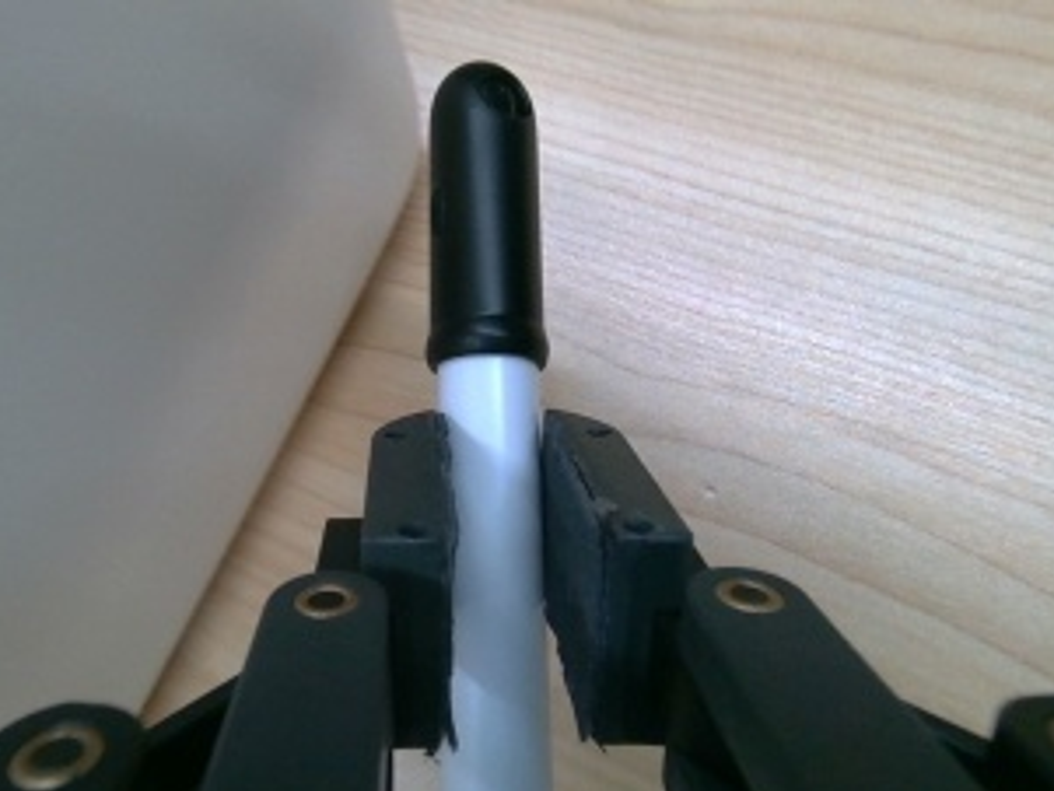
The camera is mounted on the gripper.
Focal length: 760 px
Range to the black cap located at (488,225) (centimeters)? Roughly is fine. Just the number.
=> 9
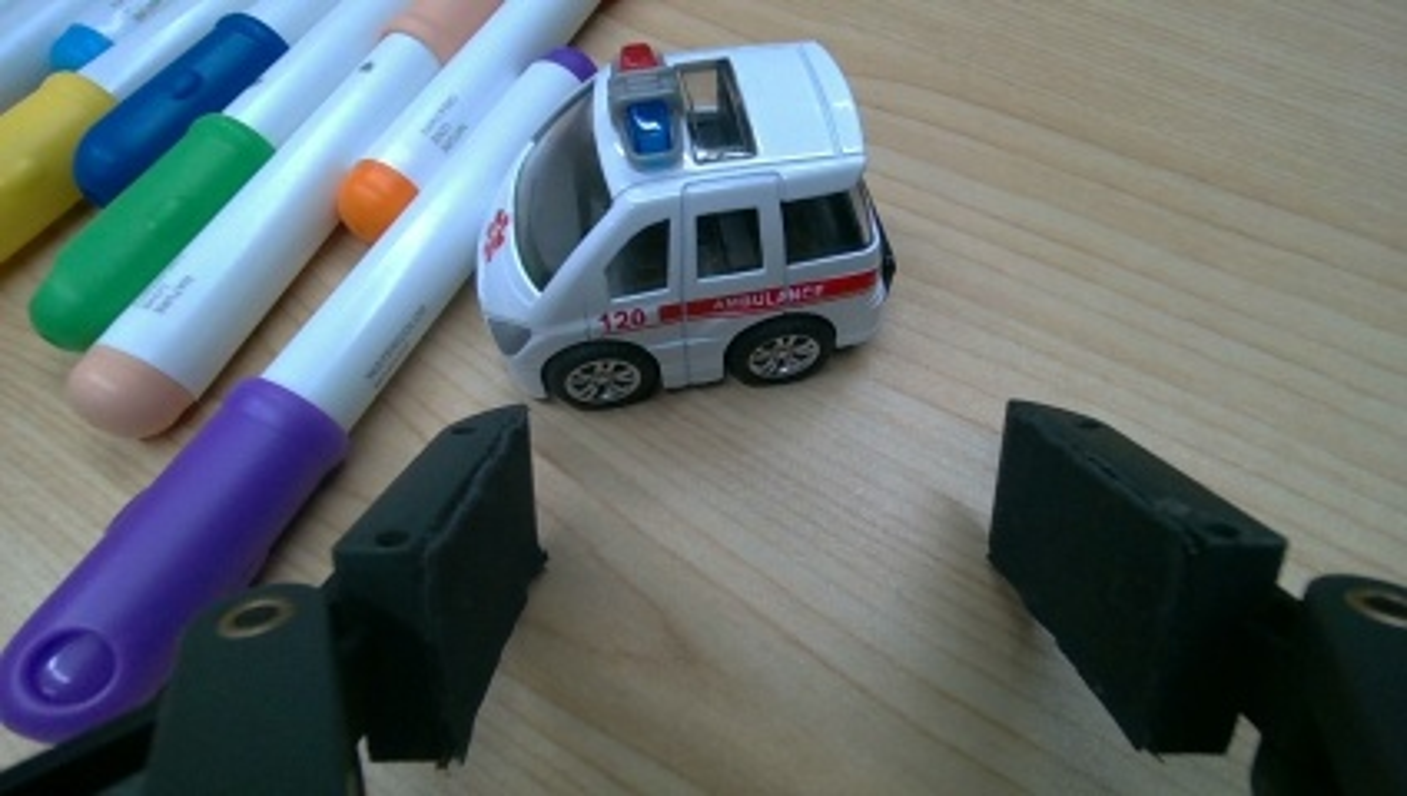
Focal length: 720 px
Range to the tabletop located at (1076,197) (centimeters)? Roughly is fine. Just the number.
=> 14
